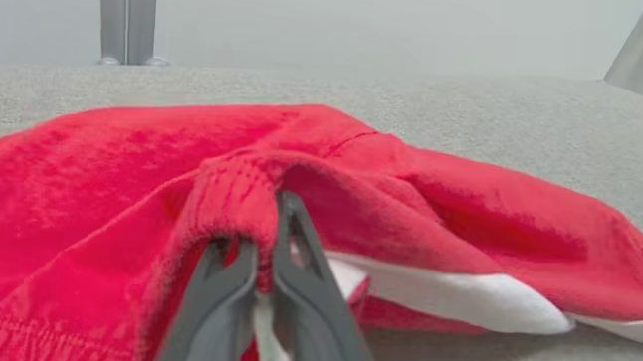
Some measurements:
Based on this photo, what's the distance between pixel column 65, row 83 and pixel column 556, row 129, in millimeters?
402 mm

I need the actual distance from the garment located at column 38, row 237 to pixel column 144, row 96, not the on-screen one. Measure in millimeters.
176 mm

